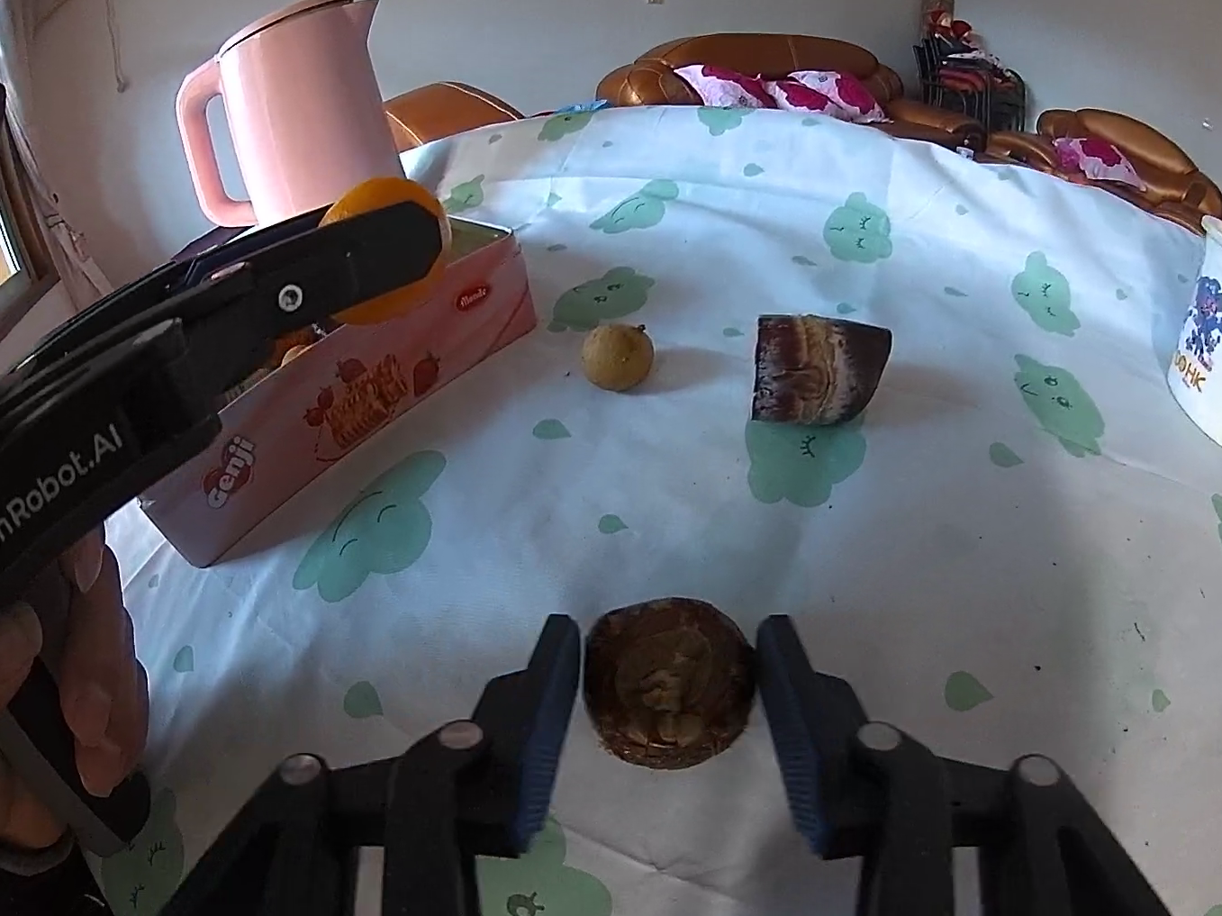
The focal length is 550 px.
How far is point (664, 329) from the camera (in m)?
0.237
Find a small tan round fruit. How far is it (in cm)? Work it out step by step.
Location: (618, 353)
Opposite edges: (580, 352), (653, 361)
Size in the image = √((653 - 580)² + (361 - 352)²) = 74 px
Actual size ≈ 2.8 cm
Depth = focal length × actual size / size in the image = 550 × 2.8 / 74 = 20.8 cm
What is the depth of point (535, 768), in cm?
7.6
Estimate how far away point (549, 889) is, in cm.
9.6
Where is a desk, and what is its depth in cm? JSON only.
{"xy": [972, 550], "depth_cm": 14.8}
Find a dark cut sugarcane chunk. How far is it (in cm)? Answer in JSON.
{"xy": [815, 370], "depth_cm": 16.5}
